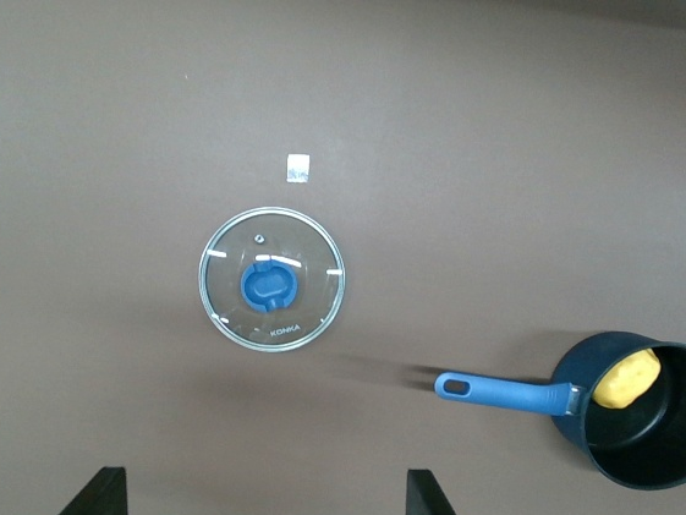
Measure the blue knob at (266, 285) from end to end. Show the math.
Actual size ≈ 6.2 cm
Edge pixels: (241, 290), (296, 281)
Size in pixels = √((296 - 241)² + (290 - 281)²) = 56 px
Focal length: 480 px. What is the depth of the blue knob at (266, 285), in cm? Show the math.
Distance = focal length · actual size / size in pixels = 480 · 6.2 / 56 = 53.1 cm
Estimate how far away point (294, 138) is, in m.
0.538
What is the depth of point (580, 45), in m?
0.527
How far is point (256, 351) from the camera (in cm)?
57.6
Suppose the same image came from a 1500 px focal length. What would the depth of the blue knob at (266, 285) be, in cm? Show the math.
Distance = focal length · actual size / size in pixels = 1500 · 6.2 / 56 = 166.1 cm
